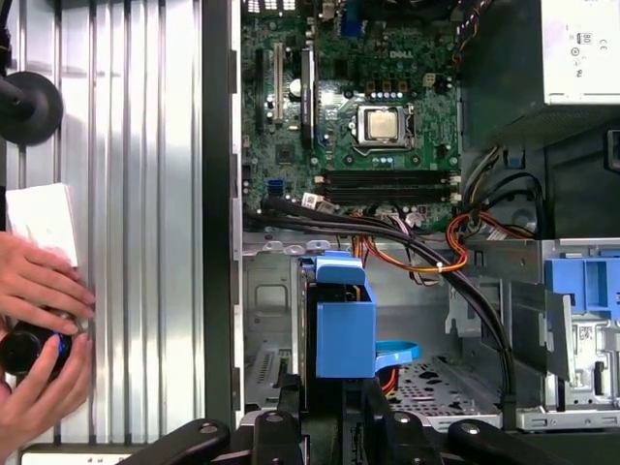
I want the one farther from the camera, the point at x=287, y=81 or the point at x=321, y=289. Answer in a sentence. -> I'd go with the point at x=287, y=81.
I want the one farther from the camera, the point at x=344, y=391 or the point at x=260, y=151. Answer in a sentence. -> I'd go with the point at x=260, y=151.
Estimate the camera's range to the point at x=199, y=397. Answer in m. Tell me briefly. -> Roughly 0.43 m from the viewpoint.
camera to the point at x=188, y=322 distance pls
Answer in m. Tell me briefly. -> Estimated at 0.44 m.
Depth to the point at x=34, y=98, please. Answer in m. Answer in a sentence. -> I'd estimate 0.42 m.
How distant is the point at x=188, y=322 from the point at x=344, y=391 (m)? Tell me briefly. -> approx 0.34 m
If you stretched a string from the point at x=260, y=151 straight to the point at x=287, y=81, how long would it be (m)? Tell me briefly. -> About 0.08 m.
